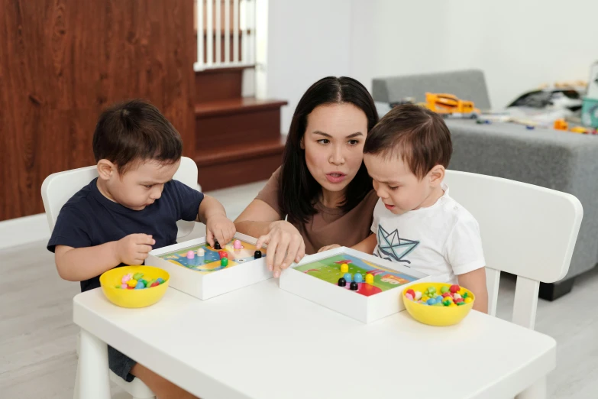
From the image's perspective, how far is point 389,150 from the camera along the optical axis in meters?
1.25

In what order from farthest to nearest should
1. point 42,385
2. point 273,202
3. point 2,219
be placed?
point 2,219, point 42,385, point 273,202

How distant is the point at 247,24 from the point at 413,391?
13.7 feet

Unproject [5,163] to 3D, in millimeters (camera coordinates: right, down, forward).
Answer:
(-1314, -159, 3070)

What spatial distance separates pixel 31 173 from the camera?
317cm

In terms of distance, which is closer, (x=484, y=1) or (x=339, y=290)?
(x=339, y=290)

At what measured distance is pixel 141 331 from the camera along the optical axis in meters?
0.96

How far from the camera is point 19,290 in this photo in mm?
2639

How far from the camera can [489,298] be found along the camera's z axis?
1.31m

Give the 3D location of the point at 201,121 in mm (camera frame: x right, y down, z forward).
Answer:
(-591, -474, 4145)

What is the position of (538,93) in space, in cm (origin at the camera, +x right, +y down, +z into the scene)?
(141, -62, 403)

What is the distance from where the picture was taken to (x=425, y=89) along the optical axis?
12.8ft

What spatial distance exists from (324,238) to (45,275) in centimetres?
165

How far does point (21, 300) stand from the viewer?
255 centimetres

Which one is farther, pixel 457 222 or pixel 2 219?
pixel 2 219

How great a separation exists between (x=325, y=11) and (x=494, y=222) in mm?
3972

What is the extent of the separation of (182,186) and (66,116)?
6.24ft

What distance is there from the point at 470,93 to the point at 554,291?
1.87 m

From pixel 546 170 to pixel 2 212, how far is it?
2.34 m

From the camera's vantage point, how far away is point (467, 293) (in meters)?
1.03

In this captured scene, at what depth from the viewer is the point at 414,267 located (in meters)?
1.32

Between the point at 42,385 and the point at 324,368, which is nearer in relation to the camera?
the point at 324,368

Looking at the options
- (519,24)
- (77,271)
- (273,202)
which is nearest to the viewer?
(77,271)
